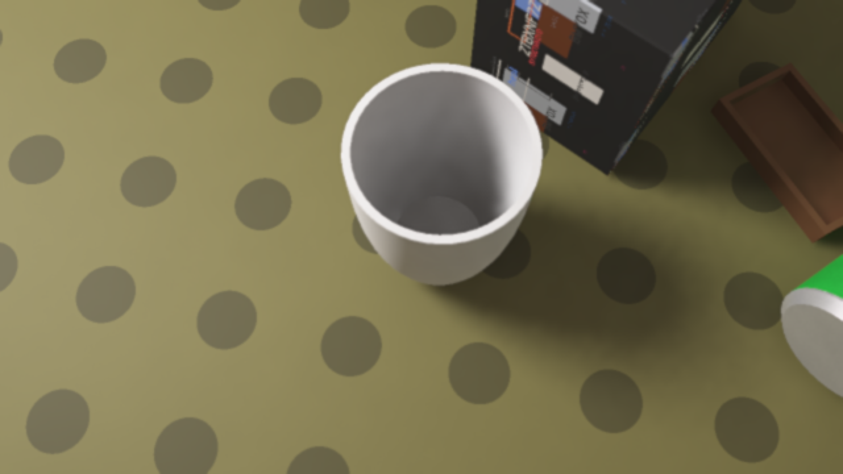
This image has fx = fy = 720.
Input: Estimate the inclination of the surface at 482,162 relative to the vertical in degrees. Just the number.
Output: 9
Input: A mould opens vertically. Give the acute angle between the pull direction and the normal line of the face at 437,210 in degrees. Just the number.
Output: 0
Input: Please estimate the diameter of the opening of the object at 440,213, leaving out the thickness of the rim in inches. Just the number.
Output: 2.4
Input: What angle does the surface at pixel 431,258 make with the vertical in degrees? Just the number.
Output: 1
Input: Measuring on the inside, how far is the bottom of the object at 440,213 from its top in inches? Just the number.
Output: 3.2
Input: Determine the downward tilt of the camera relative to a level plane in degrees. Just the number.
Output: 70
